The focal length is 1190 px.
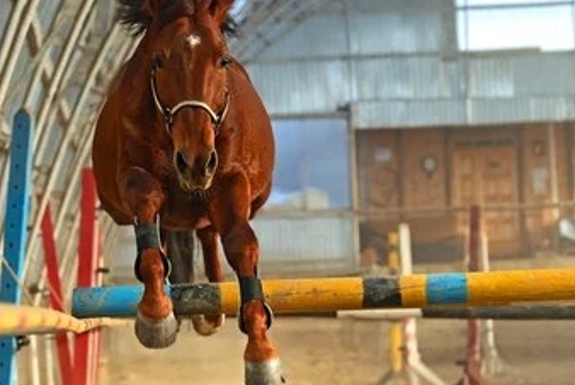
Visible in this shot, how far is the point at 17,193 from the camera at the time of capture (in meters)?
7.59

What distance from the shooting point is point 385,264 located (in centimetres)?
3215

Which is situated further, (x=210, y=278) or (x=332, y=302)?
(x=210, y=278)

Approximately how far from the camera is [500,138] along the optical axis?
31.6 metres

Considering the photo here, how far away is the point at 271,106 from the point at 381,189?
3.67 metres

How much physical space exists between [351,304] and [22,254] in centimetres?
375

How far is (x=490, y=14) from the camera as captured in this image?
3146cm

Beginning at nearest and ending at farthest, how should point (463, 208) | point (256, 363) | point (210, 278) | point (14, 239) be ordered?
point (256, 363)
point (210, 278)
point (14, 239)
point (463, 208)

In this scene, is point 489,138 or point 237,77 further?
point 489,138

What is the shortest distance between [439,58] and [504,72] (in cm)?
173

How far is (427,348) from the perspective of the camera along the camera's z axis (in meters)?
23.8

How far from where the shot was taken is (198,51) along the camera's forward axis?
4.21 m

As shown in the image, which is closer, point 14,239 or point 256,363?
point 256,363

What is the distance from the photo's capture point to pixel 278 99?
1242 inches

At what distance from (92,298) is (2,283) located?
10.2 feet

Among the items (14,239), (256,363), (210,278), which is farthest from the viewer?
(14,239)

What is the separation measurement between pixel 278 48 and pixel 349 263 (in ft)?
20.0

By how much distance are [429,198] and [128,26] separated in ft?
87.5

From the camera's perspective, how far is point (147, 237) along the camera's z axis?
13.8 ft

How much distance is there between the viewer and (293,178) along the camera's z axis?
31.0 m

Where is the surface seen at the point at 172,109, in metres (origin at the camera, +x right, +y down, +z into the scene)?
(-0.40, -0.29, 4.12)

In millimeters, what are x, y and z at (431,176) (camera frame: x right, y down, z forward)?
(3828, -430, 31596)

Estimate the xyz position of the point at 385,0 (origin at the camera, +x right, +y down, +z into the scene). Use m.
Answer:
(2.63, -5.15, 31.98)
